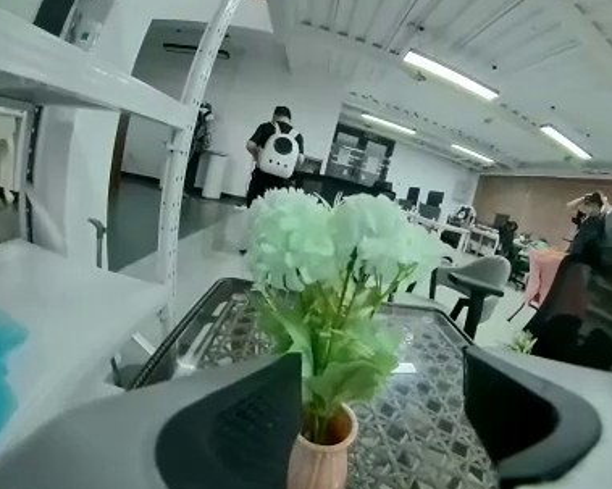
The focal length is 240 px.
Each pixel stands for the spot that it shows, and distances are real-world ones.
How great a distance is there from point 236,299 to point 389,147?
451.5 cm

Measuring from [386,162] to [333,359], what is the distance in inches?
185.96

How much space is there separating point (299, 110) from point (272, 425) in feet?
14.976

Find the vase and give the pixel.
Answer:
(322,467)

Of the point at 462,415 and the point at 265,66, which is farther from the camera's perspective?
the point at 265,66

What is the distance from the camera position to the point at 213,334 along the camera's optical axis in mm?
428

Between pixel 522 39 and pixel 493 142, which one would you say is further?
pixel 493 142

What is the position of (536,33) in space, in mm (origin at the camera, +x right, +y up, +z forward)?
(1896, 1968, 1082)

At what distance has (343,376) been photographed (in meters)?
0.138

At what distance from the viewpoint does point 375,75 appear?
3.293 metres

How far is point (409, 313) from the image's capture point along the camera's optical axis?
0.603 meters

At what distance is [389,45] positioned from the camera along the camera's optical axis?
2.420 metres

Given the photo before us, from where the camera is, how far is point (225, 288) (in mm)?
581

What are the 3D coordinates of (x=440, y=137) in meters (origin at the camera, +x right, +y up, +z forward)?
(2.417, 2.045, 3.839)

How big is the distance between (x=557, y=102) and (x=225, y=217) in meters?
4.491

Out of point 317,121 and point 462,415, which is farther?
point 317,121

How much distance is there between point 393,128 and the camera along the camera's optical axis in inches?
163.45

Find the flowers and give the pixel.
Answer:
(335,250)

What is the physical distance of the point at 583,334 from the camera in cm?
45.8
